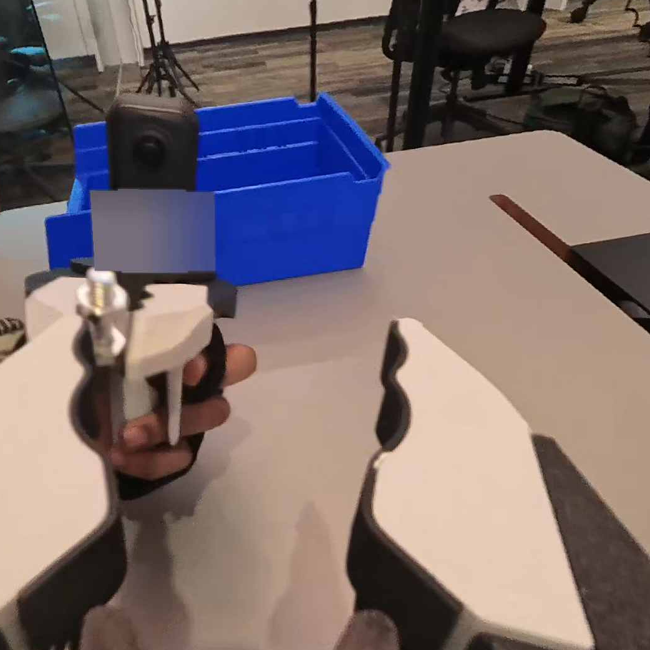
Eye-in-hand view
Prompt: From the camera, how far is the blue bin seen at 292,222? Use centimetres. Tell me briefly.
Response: 43.8cm from the camera.

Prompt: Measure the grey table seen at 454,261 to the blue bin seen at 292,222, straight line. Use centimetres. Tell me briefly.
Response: Looks like 16.9cm.

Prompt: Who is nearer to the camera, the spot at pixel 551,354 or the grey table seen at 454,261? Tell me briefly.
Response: Going with the spot at pixel 551,354.

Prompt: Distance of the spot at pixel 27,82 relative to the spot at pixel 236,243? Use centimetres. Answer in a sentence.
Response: That's roughly 230.5cm.

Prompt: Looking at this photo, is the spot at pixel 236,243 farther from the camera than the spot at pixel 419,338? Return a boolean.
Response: True

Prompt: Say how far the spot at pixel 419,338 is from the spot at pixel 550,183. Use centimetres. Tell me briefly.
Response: Straight line: 59.0cm.

